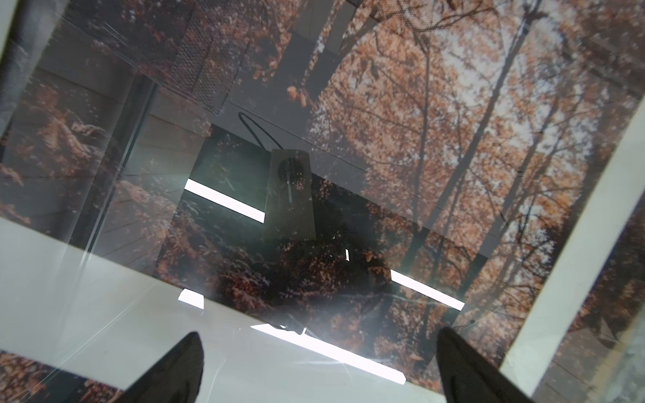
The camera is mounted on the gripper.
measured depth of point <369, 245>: 11 cm.
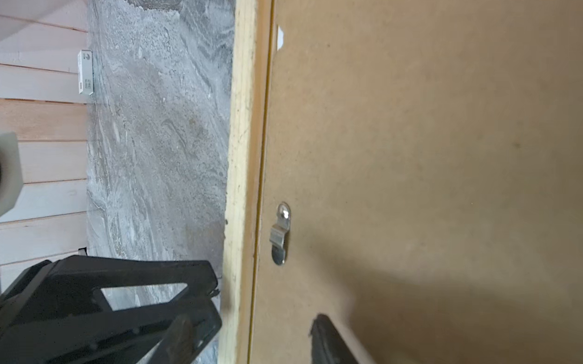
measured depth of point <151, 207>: 27 cm.
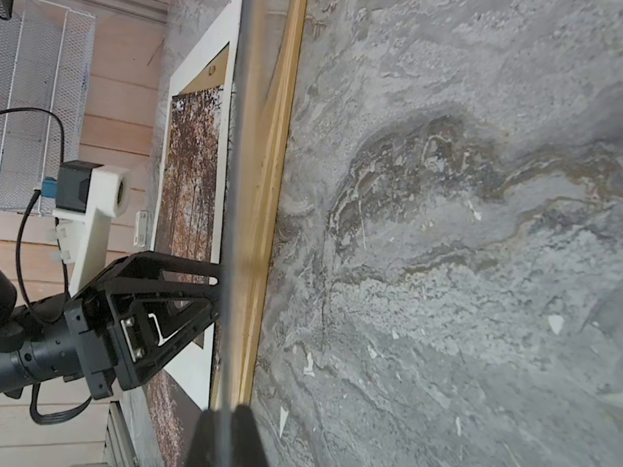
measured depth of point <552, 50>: 18 cm.
